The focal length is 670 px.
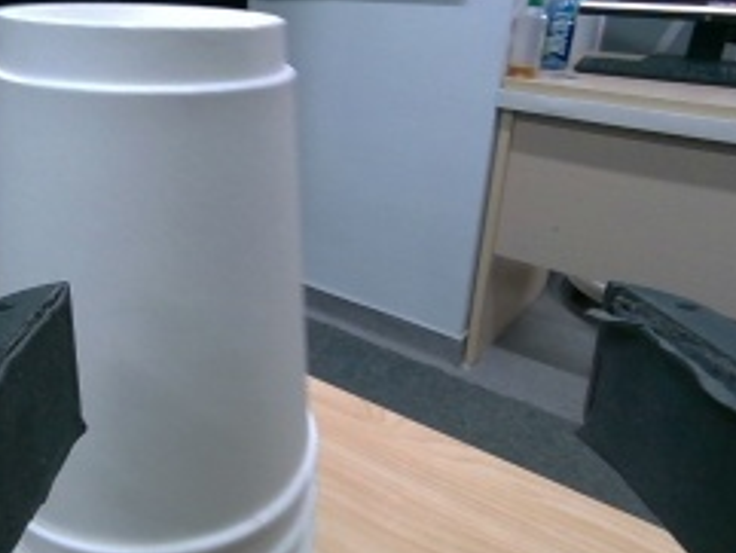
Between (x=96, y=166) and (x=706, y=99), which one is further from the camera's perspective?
(x=706, y=99)

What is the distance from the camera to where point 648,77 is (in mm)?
1564

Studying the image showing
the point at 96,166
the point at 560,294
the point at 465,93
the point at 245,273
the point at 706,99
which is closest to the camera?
the point at 96,166

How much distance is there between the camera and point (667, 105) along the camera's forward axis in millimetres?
1362

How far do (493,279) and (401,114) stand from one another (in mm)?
480

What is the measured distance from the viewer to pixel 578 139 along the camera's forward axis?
1.48 metres

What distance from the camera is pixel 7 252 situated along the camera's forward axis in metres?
0.13

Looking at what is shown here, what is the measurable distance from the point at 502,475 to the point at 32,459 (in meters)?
0.51

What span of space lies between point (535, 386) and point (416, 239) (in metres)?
0.47

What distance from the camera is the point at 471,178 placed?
5.264 ft

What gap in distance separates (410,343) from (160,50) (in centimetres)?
176.4

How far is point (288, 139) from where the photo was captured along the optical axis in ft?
0.47

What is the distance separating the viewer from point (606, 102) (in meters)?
1.40

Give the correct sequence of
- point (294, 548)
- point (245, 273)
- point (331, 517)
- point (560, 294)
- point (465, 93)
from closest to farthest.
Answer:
1. point (245, 273)
2. point (294, 548)
3. point (331, 517)
4. point (465, 93)
5. point (560, 294)

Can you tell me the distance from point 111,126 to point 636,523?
0.51m

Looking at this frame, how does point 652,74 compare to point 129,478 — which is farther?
point 652,74

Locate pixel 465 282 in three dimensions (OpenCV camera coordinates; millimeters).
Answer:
(238, 15, 1715)

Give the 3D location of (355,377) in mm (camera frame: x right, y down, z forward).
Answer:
(-36, 257, 1711)

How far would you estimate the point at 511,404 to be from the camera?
5.449 ft

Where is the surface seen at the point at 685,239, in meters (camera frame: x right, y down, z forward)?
(0.638, -0.075, 1.447)

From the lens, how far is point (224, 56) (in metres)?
0.12

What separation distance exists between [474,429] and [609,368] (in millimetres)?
1520

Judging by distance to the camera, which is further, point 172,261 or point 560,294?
point 560,294
